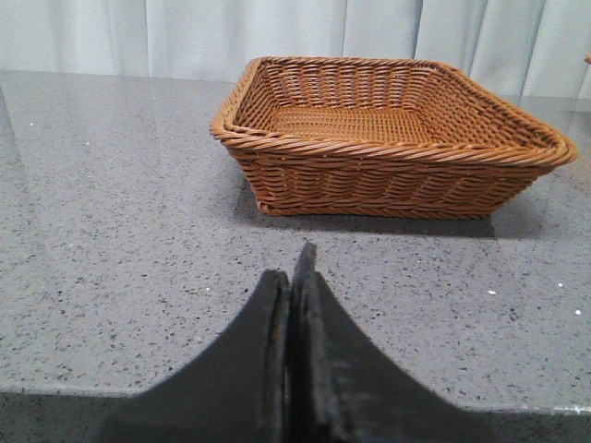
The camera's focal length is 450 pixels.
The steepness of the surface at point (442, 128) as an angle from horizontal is 63°.
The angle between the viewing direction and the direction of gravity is 62°.
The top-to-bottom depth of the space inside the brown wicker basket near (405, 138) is 0.055 m.
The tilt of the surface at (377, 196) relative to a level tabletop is 61°.
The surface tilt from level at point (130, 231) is 0°.
